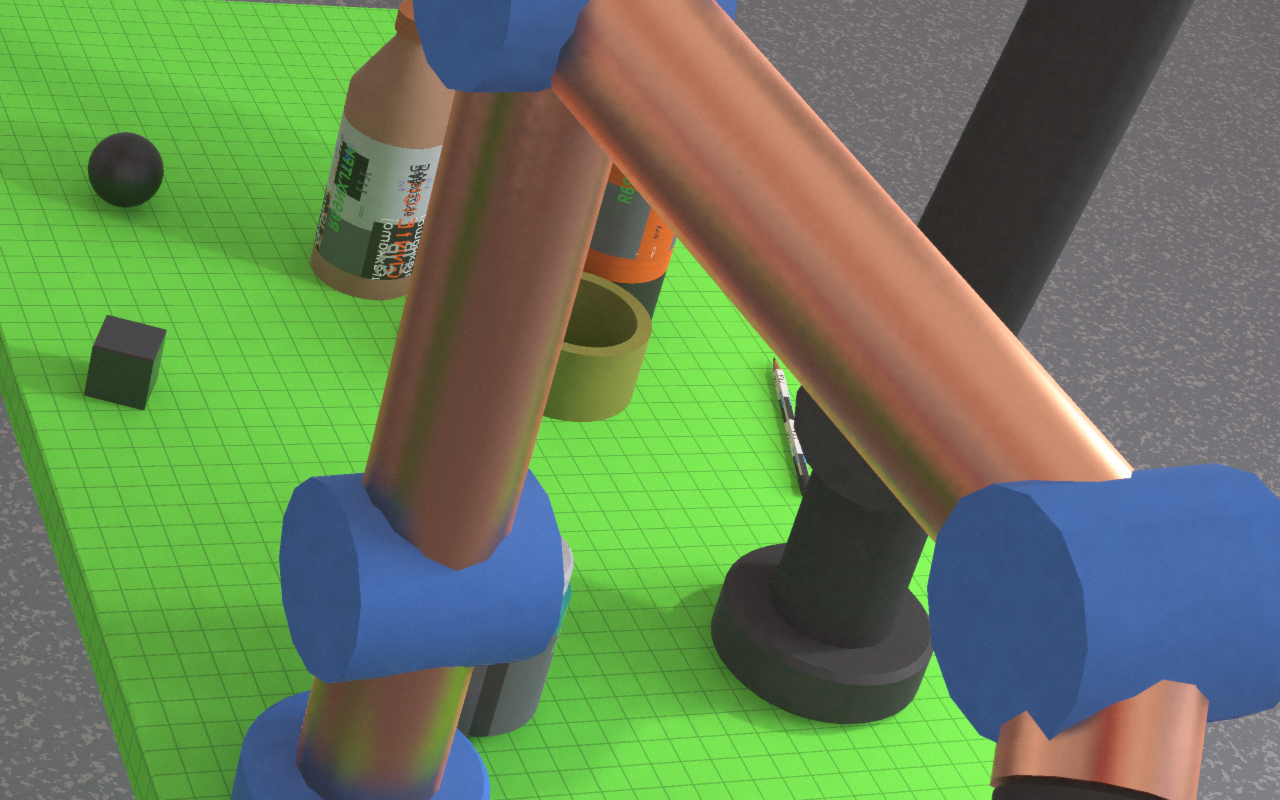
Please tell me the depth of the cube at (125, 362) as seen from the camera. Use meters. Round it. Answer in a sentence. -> The cube at (125, 362) sits about 1.6 m away.
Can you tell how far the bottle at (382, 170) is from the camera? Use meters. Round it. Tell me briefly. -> Approximately 1.7 m.
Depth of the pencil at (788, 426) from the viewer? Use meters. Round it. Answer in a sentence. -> That's 1.8 m.
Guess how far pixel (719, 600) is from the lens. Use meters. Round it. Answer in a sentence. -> It's roughly 1.6 m from the lens.
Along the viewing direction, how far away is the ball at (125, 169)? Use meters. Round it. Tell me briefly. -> 1.8 m, roughly.
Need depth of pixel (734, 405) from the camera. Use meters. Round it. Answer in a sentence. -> It's roughly 1.8 m from the lens.
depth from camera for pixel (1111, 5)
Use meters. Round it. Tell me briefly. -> Somewhere near 1.3 m.
